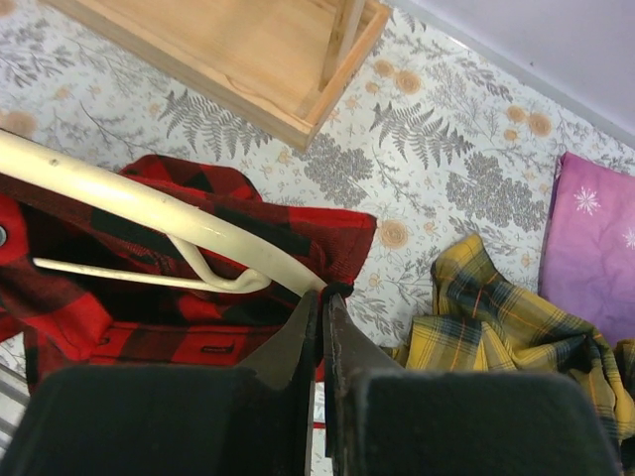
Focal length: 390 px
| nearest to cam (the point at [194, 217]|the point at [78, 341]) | the point at [194, 217] |
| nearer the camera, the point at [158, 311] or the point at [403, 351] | the point at [158, 311] |
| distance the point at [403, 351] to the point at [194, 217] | 0.396 m |
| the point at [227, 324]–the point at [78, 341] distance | 0.079 m |
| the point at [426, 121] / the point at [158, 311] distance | 0.475 m |
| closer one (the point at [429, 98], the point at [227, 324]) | the point at [227, 324] |
